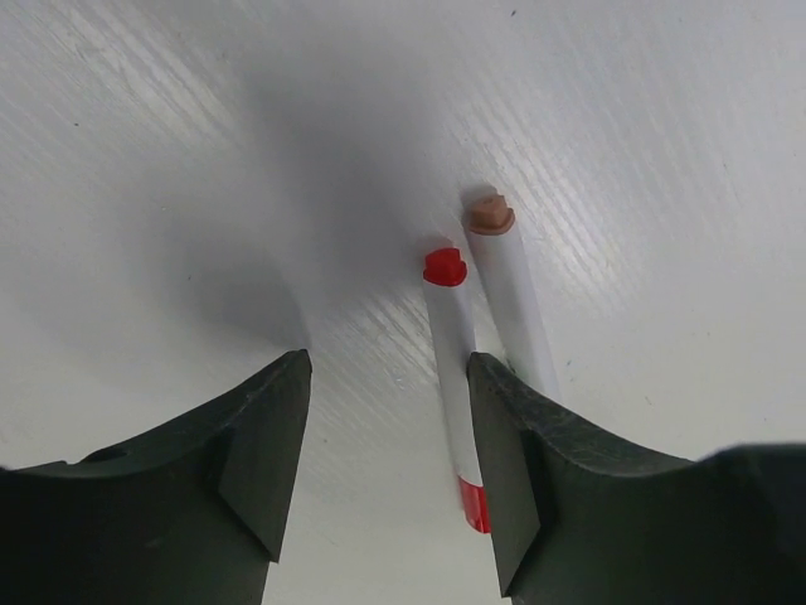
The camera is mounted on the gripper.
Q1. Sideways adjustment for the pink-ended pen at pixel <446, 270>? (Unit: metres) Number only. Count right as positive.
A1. +0.017

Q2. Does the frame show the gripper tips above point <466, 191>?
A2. no

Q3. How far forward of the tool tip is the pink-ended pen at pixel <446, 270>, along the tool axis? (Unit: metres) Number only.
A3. 0.015

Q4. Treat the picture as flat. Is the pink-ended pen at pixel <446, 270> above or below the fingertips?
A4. above

